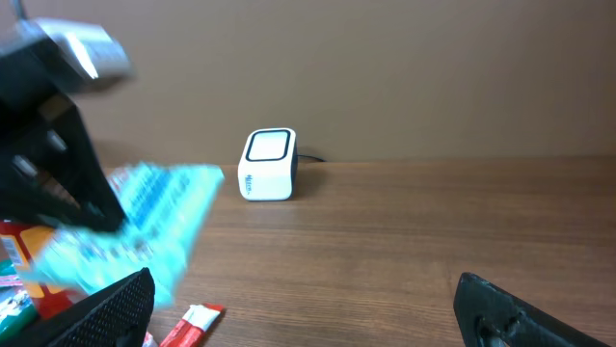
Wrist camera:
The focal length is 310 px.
Judging by depth only, is the surface at <201, 191> nearer to the viewer than the surface at <526, 47>? (yes/no)
=> Yes
Judging by depth only, is the surface at <219, 165> nearer to the viewer than the surface at <72, 258>? (yes/no)
=> No
Judging by depth only, is the surface at <82, 190> nearer to the viewer than the surface at <349, 184>? (yes/no)
=> Yes
What's the spatial distance between the surface at <72, 258> and the surface at <82, 190>?
=> 39 millimetres
How far is the surface at <384, 84> from me, looking through this camera?
=> 560 millimetres
How far apart are the surface at <201, 191> and the surface at <219, 165> in real space, point to point?
=> 482 millimetres
